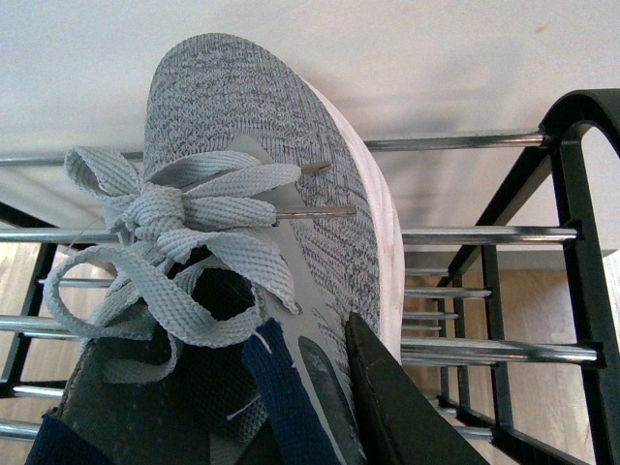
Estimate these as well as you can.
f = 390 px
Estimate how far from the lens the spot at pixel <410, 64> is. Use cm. roughly 24.4 cm
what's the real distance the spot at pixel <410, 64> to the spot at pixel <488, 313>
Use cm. roughly 24.5 cm
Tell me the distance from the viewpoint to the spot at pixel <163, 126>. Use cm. roughly 13.4 cm
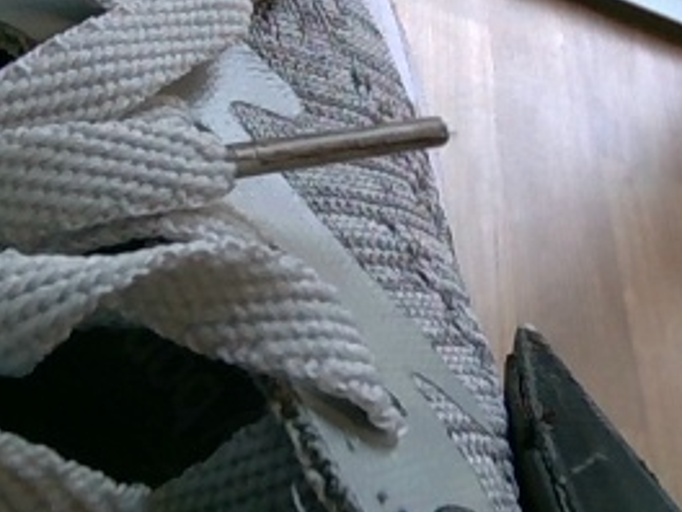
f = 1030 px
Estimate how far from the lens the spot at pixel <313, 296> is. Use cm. roughly 7.4 cm
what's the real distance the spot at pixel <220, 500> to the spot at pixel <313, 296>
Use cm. roughly 1.6 cm
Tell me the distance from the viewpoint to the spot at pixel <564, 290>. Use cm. roughly 82.1 cm
